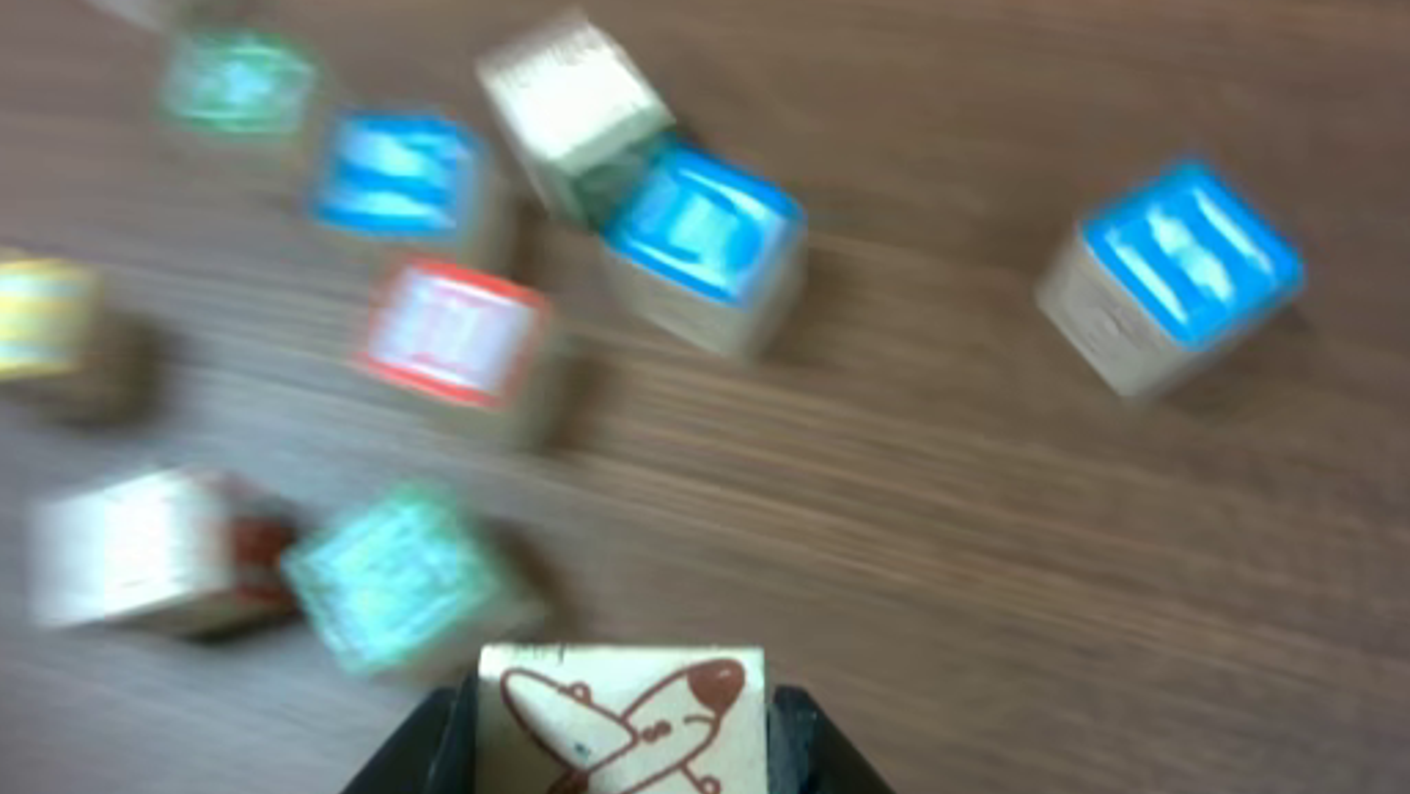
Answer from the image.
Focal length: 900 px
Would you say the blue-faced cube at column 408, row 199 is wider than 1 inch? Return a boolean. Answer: true
